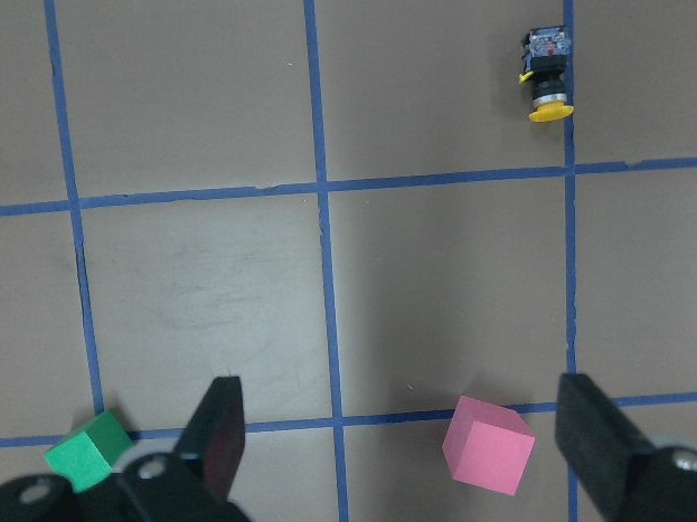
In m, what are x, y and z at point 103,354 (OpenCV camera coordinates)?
(-0.242, 0.093, 0.522)

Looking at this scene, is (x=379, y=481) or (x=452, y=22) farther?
(x=379, y=481)

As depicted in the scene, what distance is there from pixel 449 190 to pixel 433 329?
137 millimetres

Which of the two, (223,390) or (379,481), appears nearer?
(223,390)

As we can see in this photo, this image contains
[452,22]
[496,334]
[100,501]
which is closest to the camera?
[100,501]

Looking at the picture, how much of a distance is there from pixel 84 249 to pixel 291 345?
0.720ft

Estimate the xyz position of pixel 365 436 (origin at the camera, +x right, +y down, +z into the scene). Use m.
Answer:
(0.017, 0.178, 0.530)

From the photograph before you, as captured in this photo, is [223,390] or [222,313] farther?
[222,313]

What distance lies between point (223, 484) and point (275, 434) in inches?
16.79

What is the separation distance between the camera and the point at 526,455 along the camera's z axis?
0.470 meters

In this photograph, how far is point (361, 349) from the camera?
1.702ft

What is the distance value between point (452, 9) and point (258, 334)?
1.174 feet

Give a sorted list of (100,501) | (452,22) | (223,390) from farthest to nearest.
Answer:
(452,22)
(223,390)
(100,501)

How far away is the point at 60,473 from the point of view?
0.487 meters

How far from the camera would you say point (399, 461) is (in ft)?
1.749

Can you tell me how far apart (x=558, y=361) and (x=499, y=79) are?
28.1 centimetres

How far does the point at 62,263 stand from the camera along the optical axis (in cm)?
51.1

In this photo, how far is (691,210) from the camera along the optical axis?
1.635 feet

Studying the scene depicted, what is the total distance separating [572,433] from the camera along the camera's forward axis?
0.435ft

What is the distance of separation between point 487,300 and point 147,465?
0.447m

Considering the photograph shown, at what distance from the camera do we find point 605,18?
1.567 feet

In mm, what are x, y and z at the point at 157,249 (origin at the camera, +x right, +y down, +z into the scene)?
(-184, -11, 509)

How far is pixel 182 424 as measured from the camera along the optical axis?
1.743 ft
